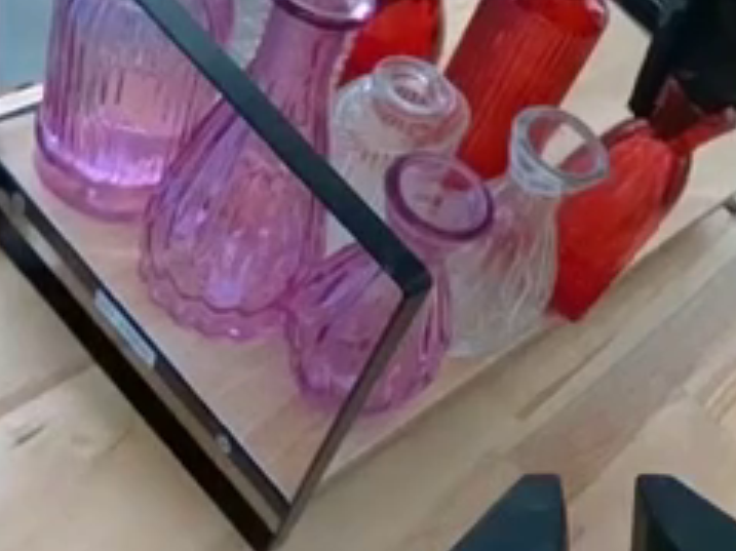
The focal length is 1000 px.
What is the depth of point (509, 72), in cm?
42.1
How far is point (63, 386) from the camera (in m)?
0.395
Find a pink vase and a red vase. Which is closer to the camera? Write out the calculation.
Pink vase: pixel (438, 198), depth: about 31.7 cm
Red vase: pixel (521, 56), depth: about 41.4 cm
Compare the depths: 31.7 < 41.4
Answer: pink vase
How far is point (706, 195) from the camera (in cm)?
57.0
